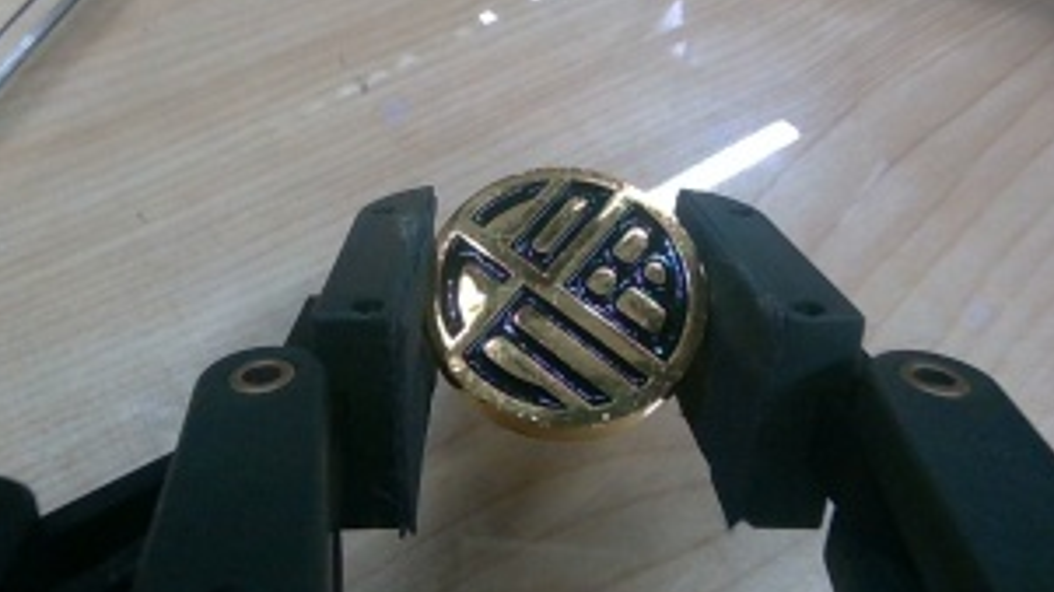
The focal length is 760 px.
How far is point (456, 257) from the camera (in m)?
0.09
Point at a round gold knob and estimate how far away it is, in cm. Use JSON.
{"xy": [565, 299], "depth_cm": 8.9}
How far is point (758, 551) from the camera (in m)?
0.11
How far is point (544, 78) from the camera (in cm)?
15.7
